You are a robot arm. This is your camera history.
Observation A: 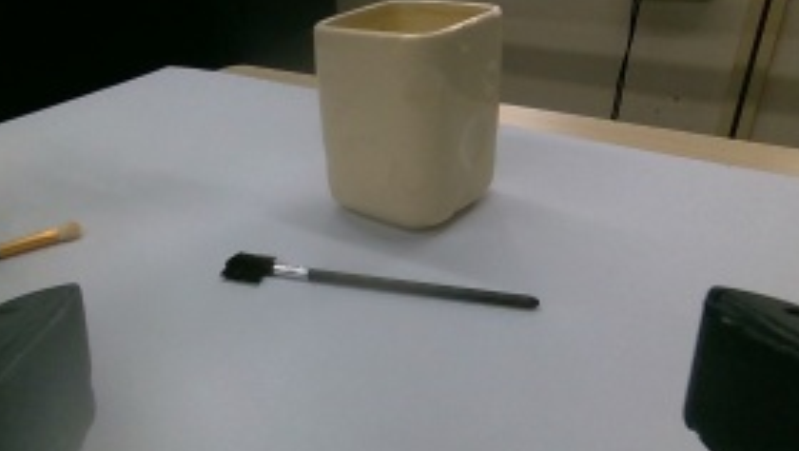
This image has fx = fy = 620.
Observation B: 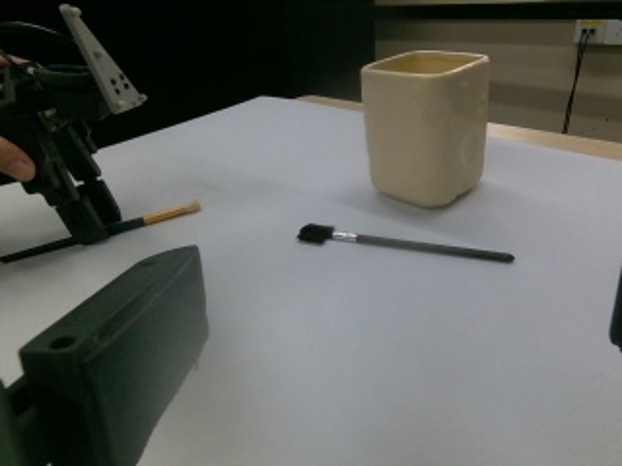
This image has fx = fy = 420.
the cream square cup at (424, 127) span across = 9.8 cm
